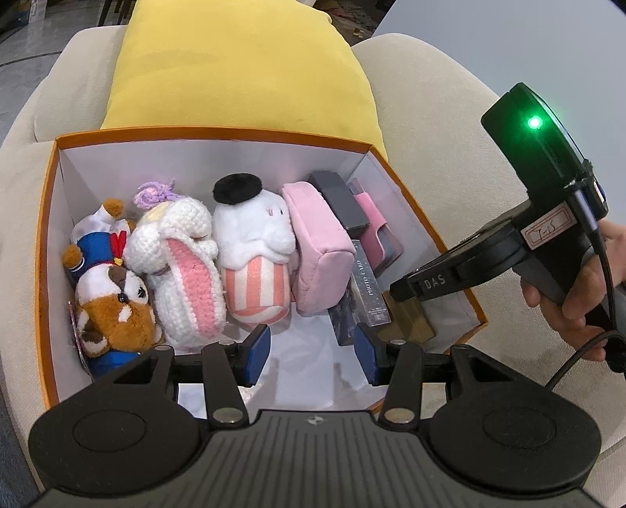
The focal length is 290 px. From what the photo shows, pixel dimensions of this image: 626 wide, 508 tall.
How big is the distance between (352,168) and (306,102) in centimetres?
12.4

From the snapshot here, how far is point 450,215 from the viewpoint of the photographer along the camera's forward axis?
1.337 ft

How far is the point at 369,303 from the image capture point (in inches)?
9.60

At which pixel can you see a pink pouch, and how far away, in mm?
[321,250], 220 mm

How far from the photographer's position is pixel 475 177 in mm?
379

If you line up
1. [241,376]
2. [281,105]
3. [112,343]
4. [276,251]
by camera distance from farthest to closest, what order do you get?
[281,105]
[276,251]
[112,343]
[241,376]

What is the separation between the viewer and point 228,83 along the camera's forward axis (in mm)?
279

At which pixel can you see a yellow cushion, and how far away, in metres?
(243, 67), 0.286 metres

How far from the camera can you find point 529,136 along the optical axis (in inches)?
4.70

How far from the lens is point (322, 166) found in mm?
298

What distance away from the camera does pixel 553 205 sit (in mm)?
122

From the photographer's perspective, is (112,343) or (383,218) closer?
(112,343)

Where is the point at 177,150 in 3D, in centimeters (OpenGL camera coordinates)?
(-10.8, 8.4, -19.3)

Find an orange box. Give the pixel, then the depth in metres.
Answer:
(219, 135), 0.206 metres

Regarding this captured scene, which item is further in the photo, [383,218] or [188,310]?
[383,218]

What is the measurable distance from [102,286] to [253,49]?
32.3 cm

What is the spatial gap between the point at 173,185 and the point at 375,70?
1.606ft

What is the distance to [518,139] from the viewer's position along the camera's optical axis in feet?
0.410

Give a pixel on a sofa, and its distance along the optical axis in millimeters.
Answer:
(450, 129), 403 millimeters

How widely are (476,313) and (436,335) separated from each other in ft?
0.144

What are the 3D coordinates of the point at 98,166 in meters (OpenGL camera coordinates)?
(-0.159, 0.068, -0.158)
